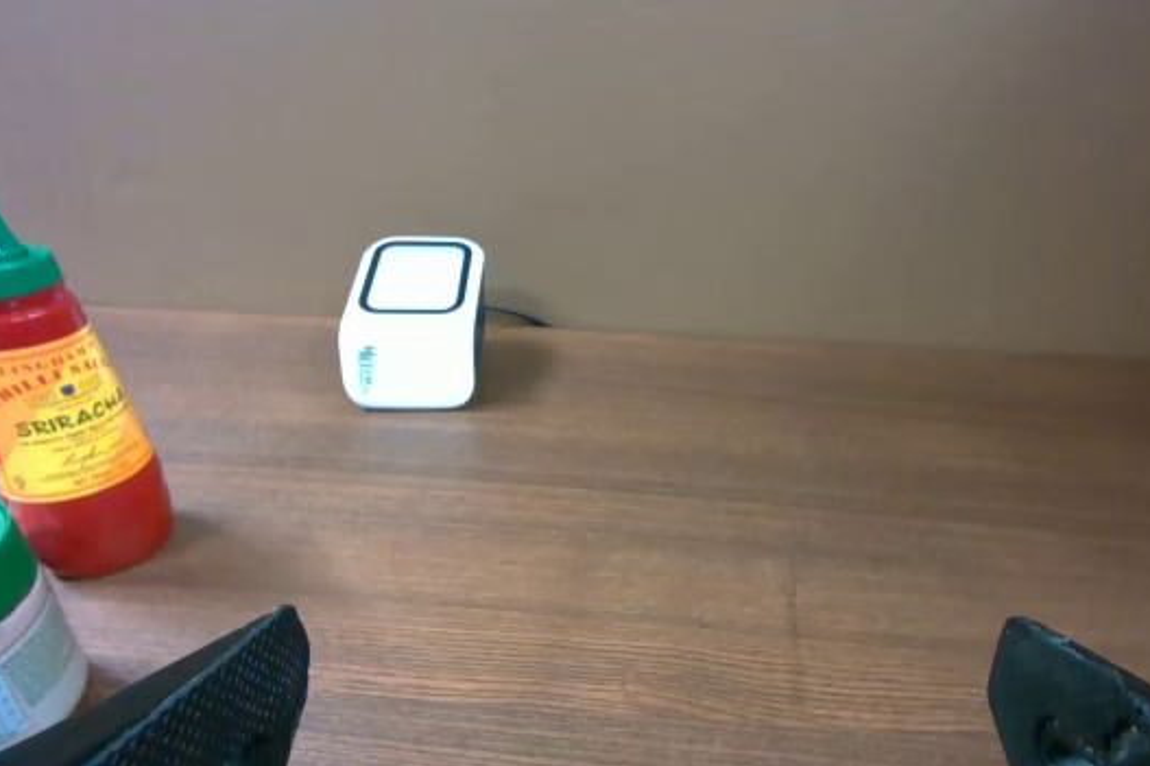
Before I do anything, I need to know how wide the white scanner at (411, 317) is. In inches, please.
about 3.7 inches
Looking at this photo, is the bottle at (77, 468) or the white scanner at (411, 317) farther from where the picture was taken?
the white scanner
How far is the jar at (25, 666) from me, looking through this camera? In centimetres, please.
about 24.2 centimetres
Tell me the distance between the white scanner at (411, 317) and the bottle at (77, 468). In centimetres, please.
about 20.9 centimetres
